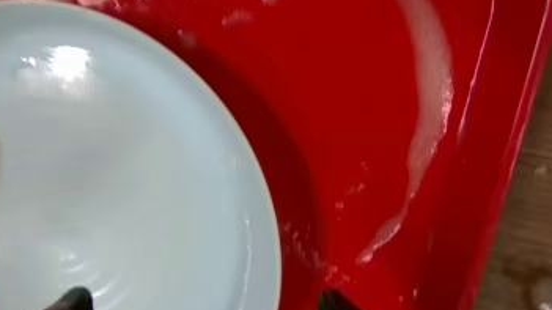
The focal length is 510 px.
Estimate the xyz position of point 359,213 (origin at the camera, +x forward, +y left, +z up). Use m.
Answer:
(0.193, -0.029, -0.021)

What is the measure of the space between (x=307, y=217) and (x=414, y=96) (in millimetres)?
58

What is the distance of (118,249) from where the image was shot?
8.00 inches

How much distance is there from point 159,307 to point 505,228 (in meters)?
0.132

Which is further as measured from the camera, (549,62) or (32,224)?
(32,224)

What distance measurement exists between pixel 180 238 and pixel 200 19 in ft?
0.277

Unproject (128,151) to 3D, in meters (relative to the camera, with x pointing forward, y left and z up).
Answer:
(0.195, 0.058, 0.001)

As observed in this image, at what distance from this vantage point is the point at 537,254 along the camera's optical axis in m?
0.194

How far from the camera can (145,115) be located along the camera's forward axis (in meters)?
0.191

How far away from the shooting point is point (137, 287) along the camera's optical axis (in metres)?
0.205

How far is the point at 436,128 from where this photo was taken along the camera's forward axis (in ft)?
0.606

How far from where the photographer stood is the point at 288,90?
18.6cm

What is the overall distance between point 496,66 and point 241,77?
0.085 metres

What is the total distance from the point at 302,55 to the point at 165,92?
5.2 cm

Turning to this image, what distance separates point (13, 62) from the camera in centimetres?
19.2

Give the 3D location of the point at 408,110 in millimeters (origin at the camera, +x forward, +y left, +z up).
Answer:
(184, -45, 16)

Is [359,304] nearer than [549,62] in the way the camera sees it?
No

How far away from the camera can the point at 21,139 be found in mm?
199

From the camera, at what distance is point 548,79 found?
0.594ft

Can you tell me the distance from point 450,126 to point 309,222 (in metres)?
0.060

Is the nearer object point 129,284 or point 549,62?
point 549,62
